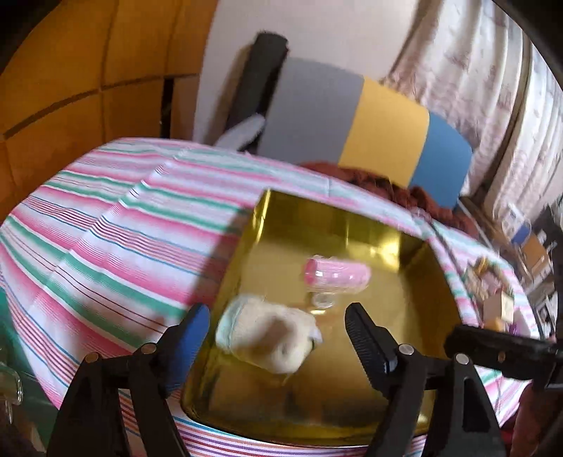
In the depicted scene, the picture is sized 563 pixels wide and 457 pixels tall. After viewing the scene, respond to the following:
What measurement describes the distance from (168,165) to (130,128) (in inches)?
20.73

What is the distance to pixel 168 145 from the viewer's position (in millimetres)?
439

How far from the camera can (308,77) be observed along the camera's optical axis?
74.3cm

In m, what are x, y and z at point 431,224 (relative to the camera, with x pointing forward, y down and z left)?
(0.456, -0.055, -0.401)

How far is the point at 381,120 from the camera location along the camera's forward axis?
77.7 centimetres

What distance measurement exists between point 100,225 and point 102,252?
0.189 feet

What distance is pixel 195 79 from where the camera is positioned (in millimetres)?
897

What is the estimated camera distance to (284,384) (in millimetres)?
161

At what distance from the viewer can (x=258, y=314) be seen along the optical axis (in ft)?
0.523

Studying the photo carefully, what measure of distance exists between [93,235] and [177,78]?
961mm

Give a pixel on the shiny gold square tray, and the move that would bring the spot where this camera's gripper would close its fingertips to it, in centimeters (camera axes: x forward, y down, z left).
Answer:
[405,309], offset (11.8, 5.3, -17.5)

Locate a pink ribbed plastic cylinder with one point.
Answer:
[336,276]

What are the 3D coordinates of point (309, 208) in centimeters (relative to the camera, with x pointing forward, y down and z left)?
(29.2, -5.1, -4.5)

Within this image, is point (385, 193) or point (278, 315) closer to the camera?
point (278, 315)

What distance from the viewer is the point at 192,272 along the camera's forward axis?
223 mm

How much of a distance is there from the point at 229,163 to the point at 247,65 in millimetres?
805

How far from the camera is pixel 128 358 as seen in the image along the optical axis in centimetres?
6.3

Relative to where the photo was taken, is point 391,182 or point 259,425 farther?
point 391,182

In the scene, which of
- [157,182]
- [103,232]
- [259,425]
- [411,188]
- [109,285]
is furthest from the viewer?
[411,188]
